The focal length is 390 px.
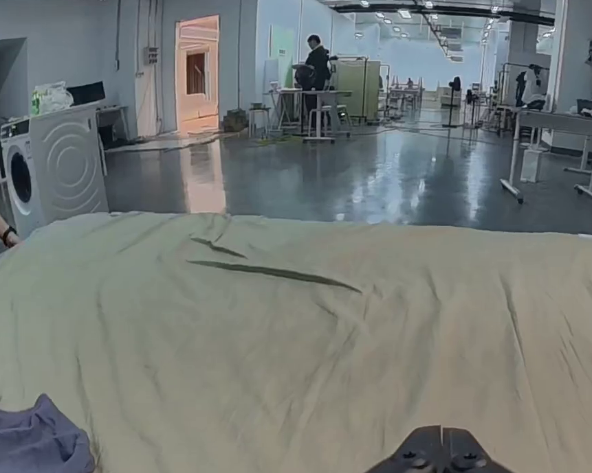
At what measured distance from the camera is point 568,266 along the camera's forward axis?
2.105 feet

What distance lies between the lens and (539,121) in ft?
8.193

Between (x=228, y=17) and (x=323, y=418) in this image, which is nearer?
(x=323, y=418)

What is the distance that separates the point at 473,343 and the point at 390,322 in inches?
4.97

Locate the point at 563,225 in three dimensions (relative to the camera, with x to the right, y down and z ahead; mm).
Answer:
(1757, -102, 2181)

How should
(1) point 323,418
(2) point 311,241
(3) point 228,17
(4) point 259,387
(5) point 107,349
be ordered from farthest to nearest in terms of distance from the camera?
(3) point 228,17, (2) point 311,241, (5) point 107,349, (4) point 259,387, (1) point 323,418

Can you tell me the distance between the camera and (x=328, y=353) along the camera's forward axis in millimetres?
501

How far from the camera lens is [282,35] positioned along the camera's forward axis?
6.977m

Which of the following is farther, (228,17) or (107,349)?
(228,17)

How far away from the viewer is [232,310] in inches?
24.65

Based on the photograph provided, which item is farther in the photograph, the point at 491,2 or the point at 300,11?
the point at 300,11

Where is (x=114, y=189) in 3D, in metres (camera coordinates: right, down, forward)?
(-2.024, -0.523, 4.130)

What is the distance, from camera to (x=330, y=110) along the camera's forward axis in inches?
232.89

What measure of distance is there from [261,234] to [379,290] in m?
0.380

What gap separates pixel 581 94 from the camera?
422.6 cm

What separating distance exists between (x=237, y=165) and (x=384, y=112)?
3.039 metres

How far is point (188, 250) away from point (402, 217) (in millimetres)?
1911

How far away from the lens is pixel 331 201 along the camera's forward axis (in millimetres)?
3011

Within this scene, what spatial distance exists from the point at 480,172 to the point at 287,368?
12.174 feet

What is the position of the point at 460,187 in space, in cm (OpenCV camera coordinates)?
(139.2, -44.8, 315.7)

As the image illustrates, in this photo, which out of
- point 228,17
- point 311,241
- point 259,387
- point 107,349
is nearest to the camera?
point 259,387

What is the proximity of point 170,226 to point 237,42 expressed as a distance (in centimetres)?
675.0

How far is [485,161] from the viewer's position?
4038 millimetres
